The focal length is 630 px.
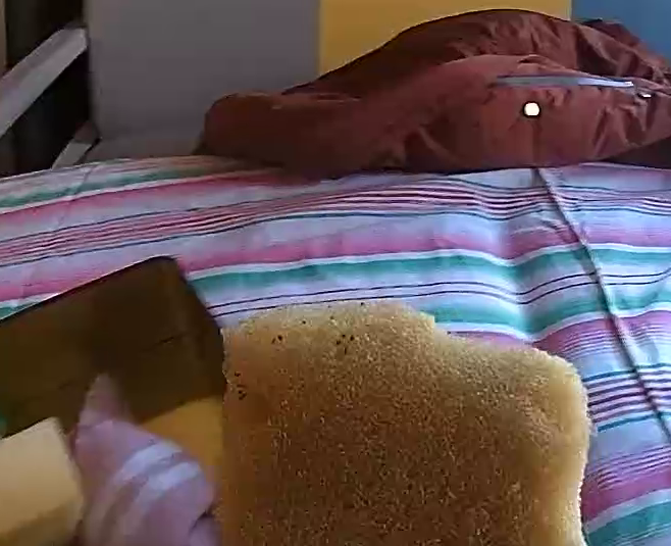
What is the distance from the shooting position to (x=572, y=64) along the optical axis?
1.816 ft

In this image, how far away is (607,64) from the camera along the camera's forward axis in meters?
0.548

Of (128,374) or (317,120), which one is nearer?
(128,374)

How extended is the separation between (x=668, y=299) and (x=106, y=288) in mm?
305

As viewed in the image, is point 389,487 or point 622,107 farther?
point 622,107

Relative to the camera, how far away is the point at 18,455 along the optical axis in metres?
0.189

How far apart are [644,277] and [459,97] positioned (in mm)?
165

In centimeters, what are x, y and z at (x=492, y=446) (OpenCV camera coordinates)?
(2.2, 2.5, 8.6)

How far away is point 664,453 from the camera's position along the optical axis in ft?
0.812

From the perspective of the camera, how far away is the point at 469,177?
428mm

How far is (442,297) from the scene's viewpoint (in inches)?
13.26

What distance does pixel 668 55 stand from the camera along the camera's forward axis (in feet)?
2.894

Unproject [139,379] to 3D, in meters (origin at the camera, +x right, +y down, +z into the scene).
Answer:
(-0.099, 0.050, 0.300)

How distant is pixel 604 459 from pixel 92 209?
36.7 centimetres

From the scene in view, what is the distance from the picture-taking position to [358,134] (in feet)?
1.319

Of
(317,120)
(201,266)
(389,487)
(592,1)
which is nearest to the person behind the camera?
(389,487)

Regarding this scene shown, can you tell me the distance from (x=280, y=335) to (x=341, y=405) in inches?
0.62

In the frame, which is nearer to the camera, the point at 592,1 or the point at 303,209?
the point at 303,209

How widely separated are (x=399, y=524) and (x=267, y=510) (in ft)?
0.066

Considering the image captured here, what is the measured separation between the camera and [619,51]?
556 millimetres

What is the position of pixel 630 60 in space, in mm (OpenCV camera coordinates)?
(283, -220, 549)

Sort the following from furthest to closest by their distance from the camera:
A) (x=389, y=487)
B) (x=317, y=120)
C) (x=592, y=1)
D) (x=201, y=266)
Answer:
(x=592, y=1) > (x=317, y=120) > (x=201, y=266) > (x=389, y=487)

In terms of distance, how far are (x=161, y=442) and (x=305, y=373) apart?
152mm
